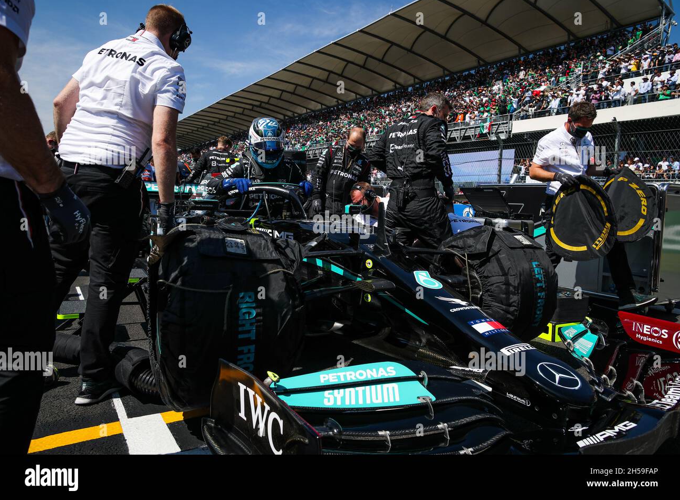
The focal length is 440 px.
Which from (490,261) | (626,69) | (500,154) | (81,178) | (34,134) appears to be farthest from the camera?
(626,69)

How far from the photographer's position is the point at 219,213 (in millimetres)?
3675

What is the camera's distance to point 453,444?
1526 mm

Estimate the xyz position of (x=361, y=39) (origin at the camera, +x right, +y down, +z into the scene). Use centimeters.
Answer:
(96, -962, 1997)

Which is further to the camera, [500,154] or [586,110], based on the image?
[500,154]

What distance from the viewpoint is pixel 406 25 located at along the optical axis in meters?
18.4

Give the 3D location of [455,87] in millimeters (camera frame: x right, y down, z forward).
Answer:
(6082, -8565, 23018)

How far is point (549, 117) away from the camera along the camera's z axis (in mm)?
15713

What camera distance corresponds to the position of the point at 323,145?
76.9ft

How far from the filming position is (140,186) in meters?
2.42

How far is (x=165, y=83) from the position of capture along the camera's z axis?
2.28 meters

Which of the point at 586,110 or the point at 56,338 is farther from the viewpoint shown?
the point at 586,110

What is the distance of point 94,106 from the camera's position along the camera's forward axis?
230 cm

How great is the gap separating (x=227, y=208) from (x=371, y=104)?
25100mm

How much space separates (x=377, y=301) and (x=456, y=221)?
7.73 feet

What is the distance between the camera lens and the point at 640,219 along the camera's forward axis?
3.51 m

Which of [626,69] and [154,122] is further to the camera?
[626,69]

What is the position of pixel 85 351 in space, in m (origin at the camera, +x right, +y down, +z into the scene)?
(-1.37, 0.55, 2.36)

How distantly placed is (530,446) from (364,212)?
6.19 ft

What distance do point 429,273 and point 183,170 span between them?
984 centimetres

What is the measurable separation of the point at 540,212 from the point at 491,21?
17257mm

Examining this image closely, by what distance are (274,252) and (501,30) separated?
20.6 metres

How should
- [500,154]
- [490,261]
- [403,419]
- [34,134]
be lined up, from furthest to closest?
[500,154] → [490,261] → [403,419] → [34,134]
